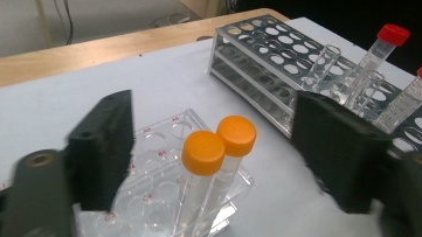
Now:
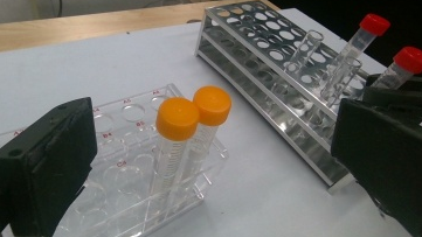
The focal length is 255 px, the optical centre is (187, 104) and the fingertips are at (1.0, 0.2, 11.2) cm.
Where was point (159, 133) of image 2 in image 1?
[184, 167]
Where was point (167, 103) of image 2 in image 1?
[192, 137]
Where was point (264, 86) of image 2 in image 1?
[282, 102]
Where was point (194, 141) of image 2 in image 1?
[220, 172]
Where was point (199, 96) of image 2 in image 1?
[223, 126]
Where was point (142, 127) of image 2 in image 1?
[164, 157]
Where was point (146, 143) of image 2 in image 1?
[169, 172]
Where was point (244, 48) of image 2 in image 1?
[258, 64]
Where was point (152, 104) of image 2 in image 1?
[172, 131]
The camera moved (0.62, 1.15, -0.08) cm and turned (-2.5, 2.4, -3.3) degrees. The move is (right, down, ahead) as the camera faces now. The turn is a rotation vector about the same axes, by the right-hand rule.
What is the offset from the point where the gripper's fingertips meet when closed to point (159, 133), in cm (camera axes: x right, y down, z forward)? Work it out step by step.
Same point in image 1: (184, 167)
Lens distortion: small
Corrected for the turn = (184, 167) rotated by (2.5, -2.4, 3.3) degrees = (170, 155)
Shift in y = 155 - 133 = 22 px
Pixels from centre = 155 - 104 = 51 px
Depth = (focal length * move down - pixels from centre * move ahead) / shift = (255 * 1.15 - 51 * (-0.08)) / 22 = (293.25 - (-4.08)) / 22 = 297.33 / 22 = 13.5 cm
Right of the camera = (x - centre x) * depth / focal length = (159 - 187) * 13.5 / 255 = -1.5 cm
Down from the camera = (y - centre y) * depth / focal length = (133 - 104) * 13.5 / 255 = 1.5 cm
Offset = (right, down, depth) - fingertips = (-1.5, 1.5, 13.5) - (1.0, 0.2, 11.2) = (-2.5, 1.3, 2.3) cm
Between the fingers? no
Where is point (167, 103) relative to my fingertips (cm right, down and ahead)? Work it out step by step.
Same point in image 1: (192, 137)
Lens distortion: small
Corrected for the turn = (192, 137) rotated by (2.5, -2.4, 3.3) degrees = (180, 126)
Shift in y = 126 - 103 = 23 px
Pixels from centre = 126 - 104 = 22 px
Depth = (focal length * move down - pixels from centre * move ahead) / shift = (255 * 1.15 - 22 * (-0.08)) / 23 = (293.25 - (-1.76)) / 23 = 295.01 / 23 = 12.8 cm
Right of the camera = (x - centre x) * depth / focal length = (167 - 187) * 12.8 / 255 = -1.0 cm
Down from the camera = (y - centre y) * depth / focal length = (103 - 104) * 12.8 / 255 = -0.1 cm
Offset = (right, down, depth) - fingertips = (-1.0, -0.1, 12.8) - (1.0, 0.2, 11.2) = (-2.0, -0.3, 1.6) cm
Between the fingers? no
